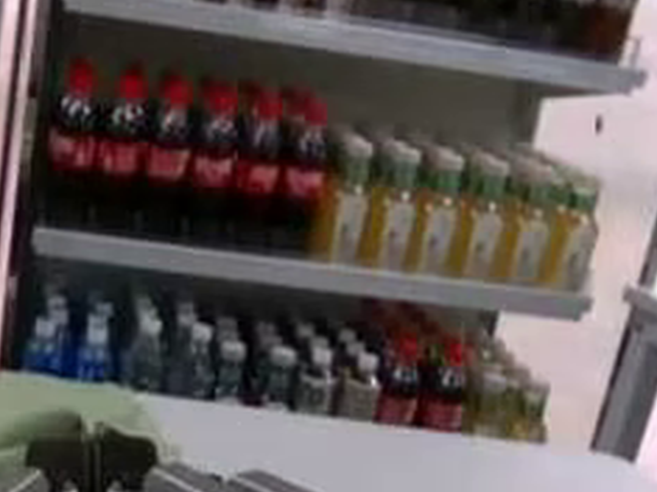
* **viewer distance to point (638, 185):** 1.95 metres
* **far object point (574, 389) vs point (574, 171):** point (574, 389)
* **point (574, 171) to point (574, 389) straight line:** 0.60 metres
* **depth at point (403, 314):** 1.76 metres
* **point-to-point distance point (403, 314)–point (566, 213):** 0.33 metres
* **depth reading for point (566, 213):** 1.61 metres
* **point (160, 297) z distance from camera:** 1.63 metres
